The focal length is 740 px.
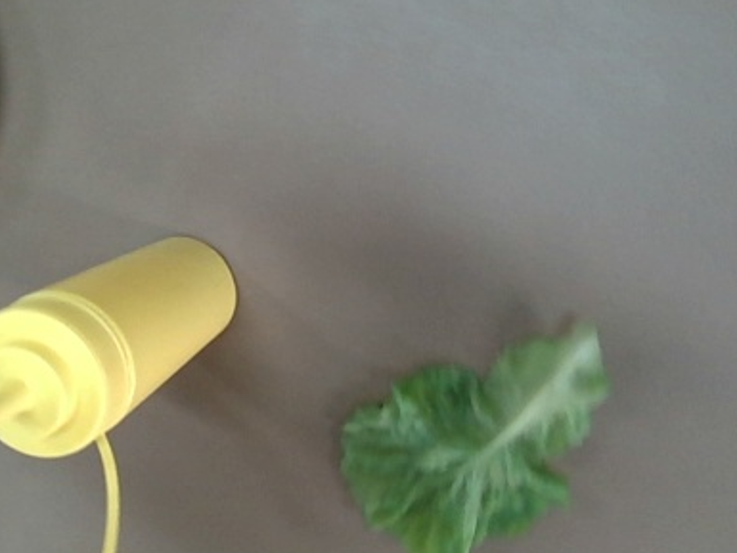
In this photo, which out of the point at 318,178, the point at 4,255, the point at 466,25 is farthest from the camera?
the point at 4,255

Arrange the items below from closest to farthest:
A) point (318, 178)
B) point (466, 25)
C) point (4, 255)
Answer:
1. point (466, 25)
2. point (318, 178)
3. point (4, 255)

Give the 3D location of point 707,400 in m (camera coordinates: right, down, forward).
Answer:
(0.179, 0.067, 0.403)

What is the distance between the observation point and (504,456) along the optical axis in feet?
1.330

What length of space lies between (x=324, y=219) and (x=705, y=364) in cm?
21.5

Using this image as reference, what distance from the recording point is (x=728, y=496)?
412 millimetres

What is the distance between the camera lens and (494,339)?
413mm

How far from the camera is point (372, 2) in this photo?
1.261 ft

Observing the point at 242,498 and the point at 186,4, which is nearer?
the point at 186,4

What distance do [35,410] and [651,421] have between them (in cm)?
31.5

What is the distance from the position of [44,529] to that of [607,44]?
1.488 feet

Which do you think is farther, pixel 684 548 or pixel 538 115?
pixel 684 548

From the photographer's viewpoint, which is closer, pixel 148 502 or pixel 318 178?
pixel 318 178

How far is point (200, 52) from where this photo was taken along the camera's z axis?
40.1cm

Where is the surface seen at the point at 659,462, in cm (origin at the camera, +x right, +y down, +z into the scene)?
(15.9, 10.3, 41.4)

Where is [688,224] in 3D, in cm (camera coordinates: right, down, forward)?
(15.9, -2.5, 38.6)

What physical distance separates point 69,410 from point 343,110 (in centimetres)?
21.4

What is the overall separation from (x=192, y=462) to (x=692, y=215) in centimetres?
31.6

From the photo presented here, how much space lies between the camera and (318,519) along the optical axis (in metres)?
0.450

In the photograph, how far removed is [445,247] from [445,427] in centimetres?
10.0

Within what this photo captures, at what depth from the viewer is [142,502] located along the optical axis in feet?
1.526

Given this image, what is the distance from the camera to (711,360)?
0.399m

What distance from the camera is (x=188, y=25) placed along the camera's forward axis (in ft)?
1.307
